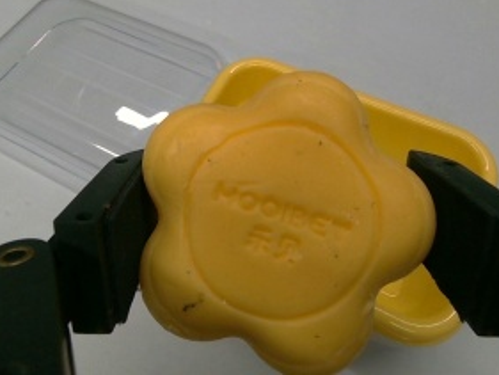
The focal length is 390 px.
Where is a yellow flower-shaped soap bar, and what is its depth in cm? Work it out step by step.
Position in the image: (297, 215)
Endpoints: (160, 218), (433, 227)
Apparent span = √((433 - 160)² + (227 - 218)²) = 273 px
Actual span ≈ 5.3 cm
Distance from the camera = focal length · actual span / apparent span = 390 · 5.3 / 273 = 7.6 cm
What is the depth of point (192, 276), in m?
0.07
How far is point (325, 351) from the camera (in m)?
0.07
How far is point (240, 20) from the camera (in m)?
0.25
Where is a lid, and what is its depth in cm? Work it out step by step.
Position in the image: (87, 71)
Endpoints: (7, 152), (149, 23)
Apparent span = √((149 - 7)² + (152 - 23)²) = 192 px
Actual span ≈ 11.5 cm
Distance from the camera = focal length · actual span / apparent span = 390 · 11.5 / 192 = 23.4 cm
